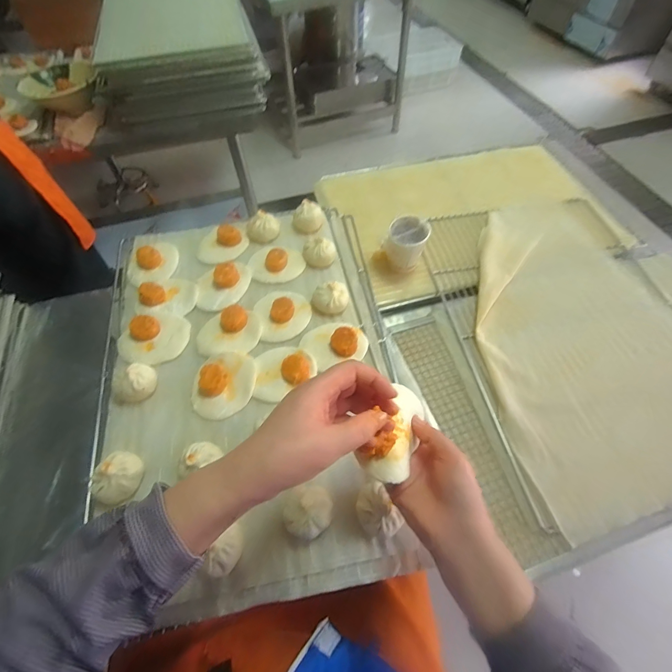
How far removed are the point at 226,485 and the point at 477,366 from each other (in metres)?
0.460

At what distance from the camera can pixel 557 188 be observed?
793 millimetres

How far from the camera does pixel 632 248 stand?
72.6cm

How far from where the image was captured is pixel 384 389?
11.82 inches

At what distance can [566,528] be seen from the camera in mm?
462

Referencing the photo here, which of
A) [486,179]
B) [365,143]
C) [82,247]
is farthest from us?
[365,143]

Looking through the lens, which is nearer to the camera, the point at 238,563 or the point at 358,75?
the point at 238,563

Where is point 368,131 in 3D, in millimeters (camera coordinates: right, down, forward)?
(211, -1314, 2341)

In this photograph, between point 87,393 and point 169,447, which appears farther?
point 87,393

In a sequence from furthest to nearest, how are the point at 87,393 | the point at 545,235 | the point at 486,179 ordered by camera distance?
the point at 486,179, the point at 545,235, the point at 87,393

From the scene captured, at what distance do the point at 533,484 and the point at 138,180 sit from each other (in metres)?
2.482

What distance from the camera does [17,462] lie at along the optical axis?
564mm

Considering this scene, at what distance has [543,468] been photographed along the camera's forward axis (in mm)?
497

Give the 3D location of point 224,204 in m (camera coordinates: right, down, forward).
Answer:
(-0.512, -0.603, 1.671)

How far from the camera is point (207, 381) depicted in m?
0.499

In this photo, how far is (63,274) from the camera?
3.531 feet

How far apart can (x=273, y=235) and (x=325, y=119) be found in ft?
6.480

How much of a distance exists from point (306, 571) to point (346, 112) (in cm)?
249.1

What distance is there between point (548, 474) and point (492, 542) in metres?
0.248

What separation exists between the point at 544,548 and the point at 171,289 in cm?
66.2

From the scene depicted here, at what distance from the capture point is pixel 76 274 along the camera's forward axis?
3.649 feet

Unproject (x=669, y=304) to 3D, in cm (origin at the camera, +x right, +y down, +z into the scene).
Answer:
(59.9, -5.7, 65.4)

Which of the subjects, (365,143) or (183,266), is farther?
(365,143)
